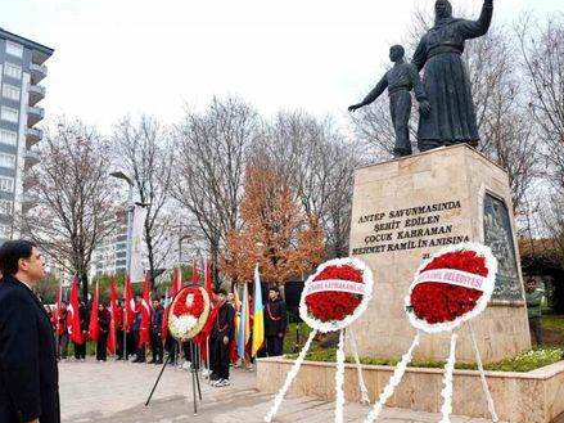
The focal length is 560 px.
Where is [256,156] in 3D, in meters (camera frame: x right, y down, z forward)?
(-1.30, -2.82, 28.25)

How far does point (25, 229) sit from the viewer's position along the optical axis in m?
27.4

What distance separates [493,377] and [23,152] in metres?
60.7

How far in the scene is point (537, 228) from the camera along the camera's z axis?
84.2ft

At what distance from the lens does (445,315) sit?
20.3 feet

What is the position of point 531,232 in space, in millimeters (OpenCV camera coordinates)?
(11411, 936, 25382)

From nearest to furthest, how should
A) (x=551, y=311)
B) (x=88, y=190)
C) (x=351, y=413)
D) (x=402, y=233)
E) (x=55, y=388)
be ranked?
(x=55, y=388) < (x=351, y=413) < (x=402, y=233) < (x=88, y=190) < (x=551, y=311)

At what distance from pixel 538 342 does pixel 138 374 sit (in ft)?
33.8

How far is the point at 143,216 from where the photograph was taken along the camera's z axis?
20565 millimetres

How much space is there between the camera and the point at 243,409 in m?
8.19

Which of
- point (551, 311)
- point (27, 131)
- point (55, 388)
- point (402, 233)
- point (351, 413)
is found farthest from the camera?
point (27, 131)

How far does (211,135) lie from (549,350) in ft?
67.7

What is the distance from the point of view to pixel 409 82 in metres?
10.9

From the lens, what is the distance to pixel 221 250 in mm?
28756

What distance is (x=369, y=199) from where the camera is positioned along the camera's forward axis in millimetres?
10446

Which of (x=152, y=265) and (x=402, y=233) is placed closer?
(x=402, y=233)

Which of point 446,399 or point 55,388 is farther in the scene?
point 446,399

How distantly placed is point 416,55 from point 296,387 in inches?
277

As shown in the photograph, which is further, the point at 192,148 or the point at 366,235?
the point at 192,148

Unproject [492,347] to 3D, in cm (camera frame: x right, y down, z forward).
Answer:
(327, 211, 863)

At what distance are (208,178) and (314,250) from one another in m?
6.38

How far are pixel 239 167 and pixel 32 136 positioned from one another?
133ft

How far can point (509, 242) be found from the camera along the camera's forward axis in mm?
10493
